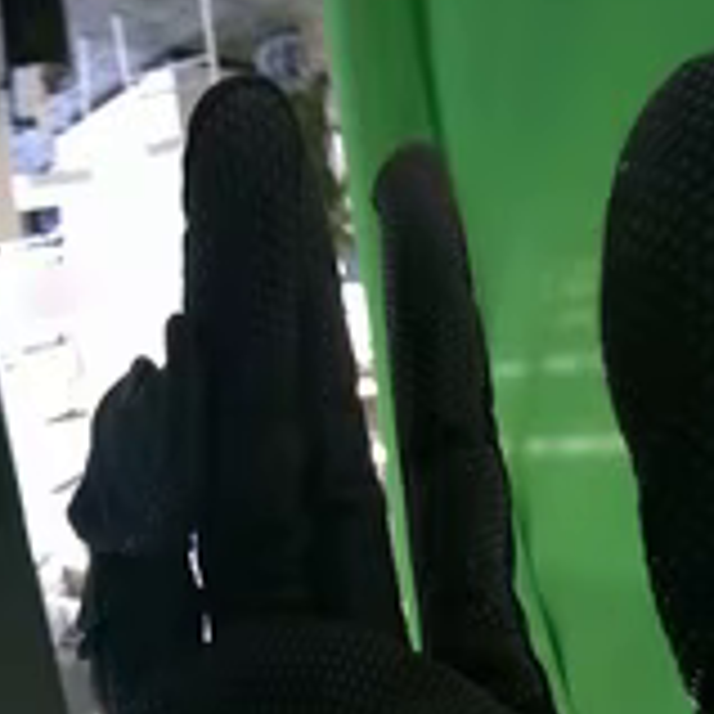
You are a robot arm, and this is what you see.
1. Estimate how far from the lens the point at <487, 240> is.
119.9 centimetres
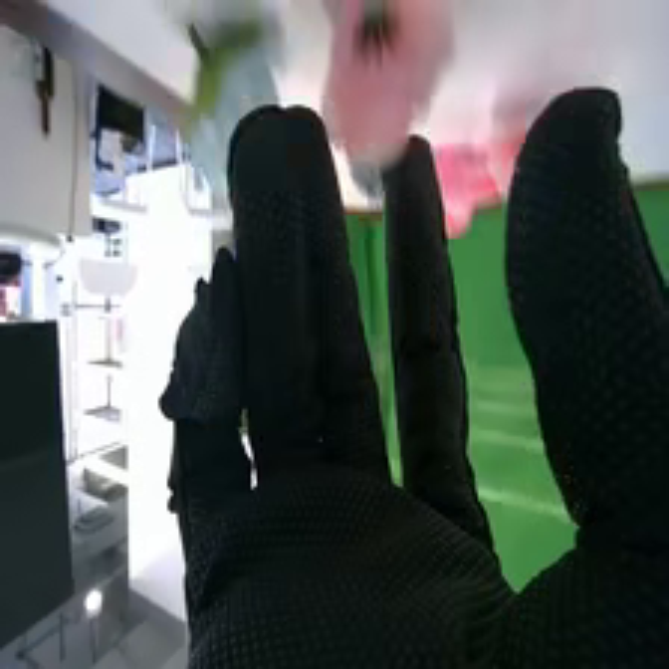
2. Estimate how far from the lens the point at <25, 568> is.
66.3 centimetres
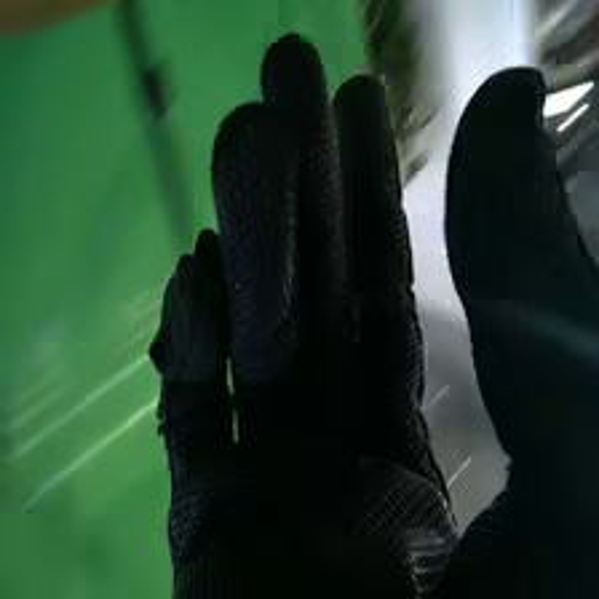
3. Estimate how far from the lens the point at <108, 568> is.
114.5 centimetres
